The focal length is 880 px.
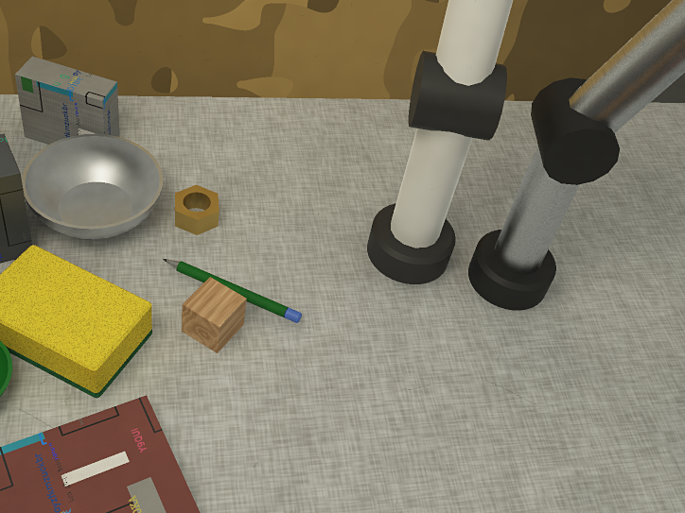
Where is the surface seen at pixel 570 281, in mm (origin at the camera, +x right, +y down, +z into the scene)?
(211, 23, 816)

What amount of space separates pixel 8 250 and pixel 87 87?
165mm

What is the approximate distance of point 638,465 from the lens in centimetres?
69.4

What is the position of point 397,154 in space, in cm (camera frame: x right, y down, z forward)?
(5.7, -10.5, 89.9)

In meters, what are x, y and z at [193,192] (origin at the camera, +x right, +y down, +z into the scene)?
(-0.135, -0.058, 0.791)

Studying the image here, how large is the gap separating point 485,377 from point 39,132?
469mm

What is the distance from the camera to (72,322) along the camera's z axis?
0.655 metres

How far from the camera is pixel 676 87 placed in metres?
2.555

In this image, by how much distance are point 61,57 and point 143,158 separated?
41.0cm

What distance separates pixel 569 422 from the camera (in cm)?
71.1

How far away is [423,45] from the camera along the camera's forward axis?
1205 mm

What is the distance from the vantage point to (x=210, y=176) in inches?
32.96

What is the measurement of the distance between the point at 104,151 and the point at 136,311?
7.93 inches

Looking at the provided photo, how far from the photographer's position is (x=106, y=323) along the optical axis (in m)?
0.659

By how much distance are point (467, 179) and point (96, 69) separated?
21.48 inches

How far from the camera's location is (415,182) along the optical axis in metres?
0.717

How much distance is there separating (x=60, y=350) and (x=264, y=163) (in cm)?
30.2

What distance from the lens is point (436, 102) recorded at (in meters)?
0.643
